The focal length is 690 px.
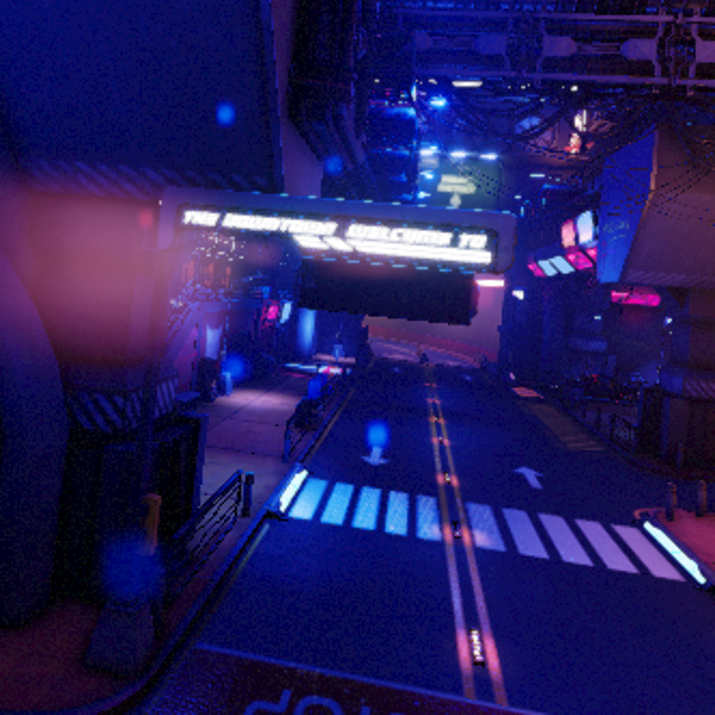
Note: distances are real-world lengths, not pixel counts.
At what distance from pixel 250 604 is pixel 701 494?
15831 millimetres

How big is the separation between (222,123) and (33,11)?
3.36 metres

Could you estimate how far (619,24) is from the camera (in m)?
23.9

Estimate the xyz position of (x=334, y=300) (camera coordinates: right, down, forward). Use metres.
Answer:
(-0.37, -0.90, 10.15)

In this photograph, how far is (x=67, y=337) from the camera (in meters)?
13.1

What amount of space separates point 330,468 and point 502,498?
5.61 meters

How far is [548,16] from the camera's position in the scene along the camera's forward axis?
77.5 feet

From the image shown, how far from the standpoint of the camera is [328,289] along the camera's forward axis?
10.1 m

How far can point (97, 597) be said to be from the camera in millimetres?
12555

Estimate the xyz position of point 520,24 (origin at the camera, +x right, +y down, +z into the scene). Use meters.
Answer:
(5.84, -12.14, 24.09)

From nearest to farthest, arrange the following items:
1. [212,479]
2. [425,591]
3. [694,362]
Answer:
[425,591] → [212,479] → [694,362]

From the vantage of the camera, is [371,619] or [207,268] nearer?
[371,619]

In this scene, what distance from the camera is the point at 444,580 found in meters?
16.3

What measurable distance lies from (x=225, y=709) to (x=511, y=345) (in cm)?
4668

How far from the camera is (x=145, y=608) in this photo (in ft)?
36.4

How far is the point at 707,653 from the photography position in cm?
1470

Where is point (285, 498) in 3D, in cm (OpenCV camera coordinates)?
(-213, 376, 1995)

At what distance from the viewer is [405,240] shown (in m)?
10.0

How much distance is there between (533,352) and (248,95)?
51.9 metres

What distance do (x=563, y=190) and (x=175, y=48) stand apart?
32682mm

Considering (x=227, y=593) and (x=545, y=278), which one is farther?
(x=545, y=278)

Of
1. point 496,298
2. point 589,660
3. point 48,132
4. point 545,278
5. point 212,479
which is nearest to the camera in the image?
point 48,132

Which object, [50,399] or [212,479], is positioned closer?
[50,399]
